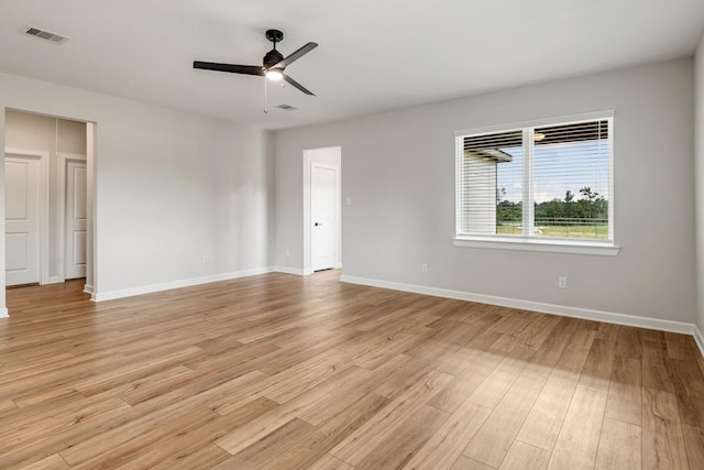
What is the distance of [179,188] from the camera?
5945 mm

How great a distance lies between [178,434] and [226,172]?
5.22m

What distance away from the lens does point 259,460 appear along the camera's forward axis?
1.81 metres

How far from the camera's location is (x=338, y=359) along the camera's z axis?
307 centimetres

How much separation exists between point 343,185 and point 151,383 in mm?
4345

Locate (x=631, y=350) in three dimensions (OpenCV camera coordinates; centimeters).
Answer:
(242, 100, 330)

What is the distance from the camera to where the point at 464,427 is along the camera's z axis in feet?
6.91

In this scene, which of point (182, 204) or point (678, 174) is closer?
point (678, 174)

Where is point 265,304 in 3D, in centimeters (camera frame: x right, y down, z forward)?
(-110, 89, 488)

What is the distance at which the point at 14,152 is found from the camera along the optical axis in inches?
234

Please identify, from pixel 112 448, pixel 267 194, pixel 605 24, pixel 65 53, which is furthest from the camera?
pixel 267 194

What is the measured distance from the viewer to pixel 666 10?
2883 mm

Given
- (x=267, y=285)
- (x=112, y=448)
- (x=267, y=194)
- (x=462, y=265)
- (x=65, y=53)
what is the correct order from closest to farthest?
(x=112, y=448) < (x=65, y=53) < (x=462, y=265) < (x=267, y=285) < (x=267, y=194)

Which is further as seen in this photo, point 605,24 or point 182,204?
point 182,204

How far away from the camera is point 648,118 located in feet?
12.7

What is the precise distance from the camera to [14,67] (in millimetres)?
4074

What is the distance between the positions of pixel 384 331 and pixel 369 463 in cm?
201

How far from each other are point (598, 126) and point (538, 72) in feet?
2.95

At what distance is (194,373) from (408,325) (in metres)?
2.14

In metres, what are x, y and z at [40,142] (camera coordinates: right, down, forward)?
(-5.07, -1.50, 6.21)

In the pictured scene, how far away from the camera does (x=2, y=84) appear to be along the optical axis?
4.23m

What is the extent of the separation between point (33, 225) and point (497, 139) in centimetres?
723

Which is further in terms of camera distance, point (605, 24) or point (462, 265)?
point (462, 265)
